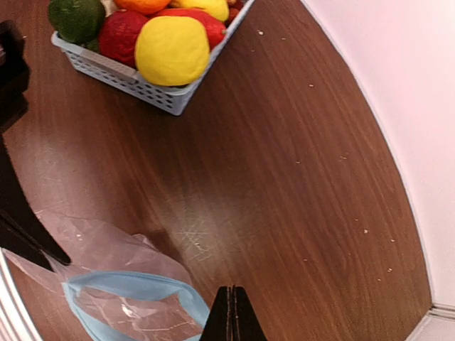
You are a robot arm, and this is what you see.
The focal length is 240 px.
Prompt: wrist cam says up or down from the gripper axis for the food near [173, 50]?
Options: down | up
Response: up

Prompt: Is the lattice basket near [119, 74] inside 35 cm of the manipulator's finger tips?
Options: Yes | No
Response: Yes

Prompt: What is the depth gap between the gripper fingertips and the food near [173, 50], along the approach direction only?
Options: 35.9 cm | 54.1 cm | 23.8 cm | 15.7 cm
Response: 15.7 cm

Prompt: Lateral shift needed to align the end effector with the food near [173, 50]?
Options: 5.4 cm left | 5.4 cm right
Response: 5.4 cm left

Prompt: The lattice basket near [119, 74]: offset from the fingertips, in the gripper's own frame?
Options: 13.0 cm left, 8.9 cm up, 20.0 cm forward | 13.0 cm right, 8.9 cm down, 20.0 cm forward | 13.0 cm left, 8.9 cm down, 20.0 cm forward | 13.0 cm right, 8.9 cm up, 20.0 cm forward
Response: 13.0 cm left, 8.9 cm up, 20.0 cm forward

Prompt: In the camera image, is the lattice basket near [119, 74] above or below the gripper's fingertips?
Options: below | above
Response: above

